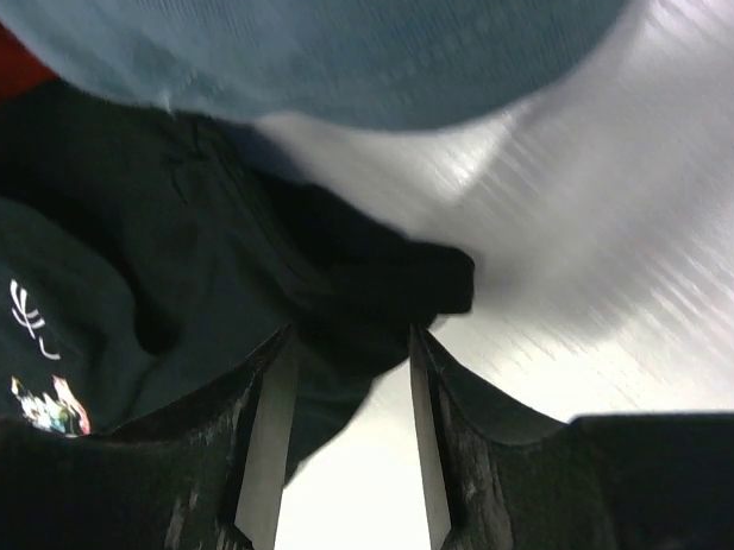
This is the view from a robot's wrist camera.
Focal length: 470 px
Q1. between point x=625, y=95 and point x=322, y=188 which is further from camera
Return JSON.
A1. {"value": "point x=322, y=188"}

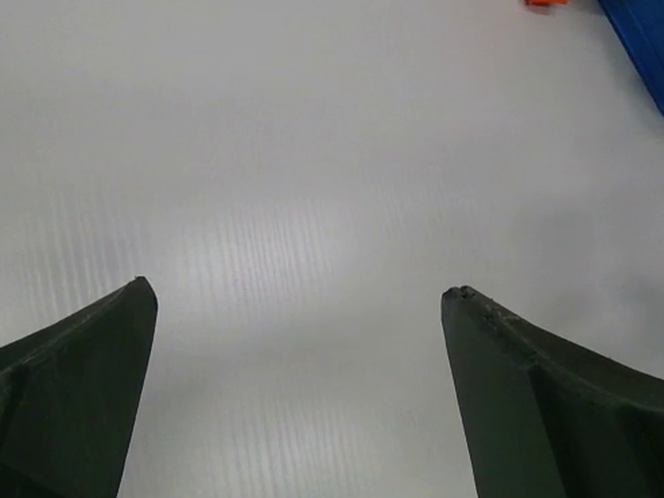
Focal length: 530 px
Q2. between point x=602, y=238 and point x=430, y=374 which is further from camera
Return JSON.
A2. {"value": "point x=602, y=238"}

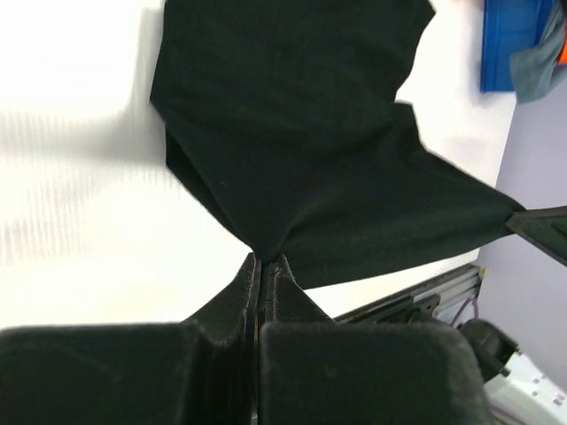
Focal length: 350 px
Q3. between point x=118, y=298 and point x=550, y=49 which is further from camera
Return JSON.
A3. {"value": "point x=550, y=49"}

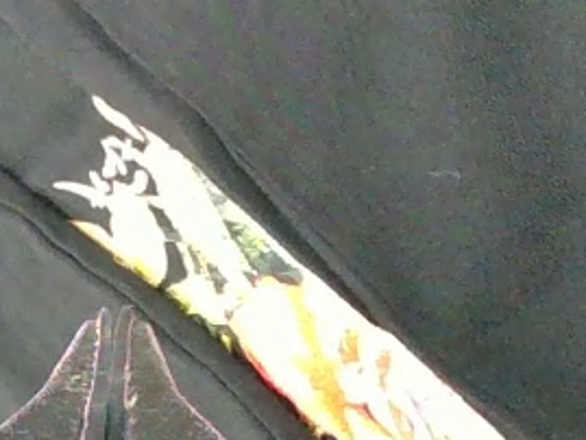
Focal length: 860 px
Q4. between point x=123, y=397 and point x=103, y=234 which is further from camera
Return JSON.
A4. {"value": "point x=103, y=234"}

